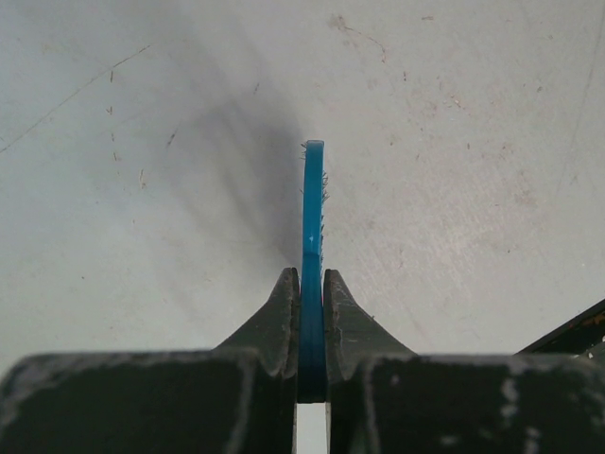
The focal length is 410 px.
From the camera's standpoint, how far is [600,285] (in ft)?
0.969

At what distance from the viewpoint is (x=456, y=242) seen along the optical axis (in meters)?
0.279

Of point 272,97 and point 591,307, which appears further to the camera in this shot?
point 591,307

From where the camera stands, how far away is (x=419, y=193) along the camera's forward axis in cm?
27.0

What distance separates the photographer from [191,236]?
0.264 meters

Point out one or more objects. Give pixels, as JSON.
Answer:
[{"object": "brush", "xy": [313, 203]}]

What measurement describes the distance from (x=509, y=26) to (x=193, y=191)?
8.96 inches

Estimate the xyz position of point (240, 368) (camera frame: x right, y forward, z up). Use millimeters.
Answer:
(-5, 35, -12)

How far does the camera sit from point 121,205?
0.256 m

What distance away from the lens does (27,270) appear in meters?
0.260

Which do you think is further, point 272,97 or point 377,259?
point 377,259

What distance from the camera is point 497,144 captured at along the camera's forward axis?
0.268 m

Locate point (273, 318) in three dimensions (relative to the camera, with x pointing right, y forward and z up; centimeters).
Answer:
(-0.7, 9.6, -2.1)

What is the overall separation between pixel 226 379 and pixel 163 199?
239 mm

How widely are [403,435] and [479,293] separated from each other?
0.287 m

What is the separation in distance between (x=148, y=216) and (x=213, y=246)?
44 mm

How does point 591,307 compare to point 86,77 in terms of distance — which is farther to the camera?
point 591,307

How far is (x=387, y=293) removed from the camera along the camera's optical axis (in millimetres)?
282
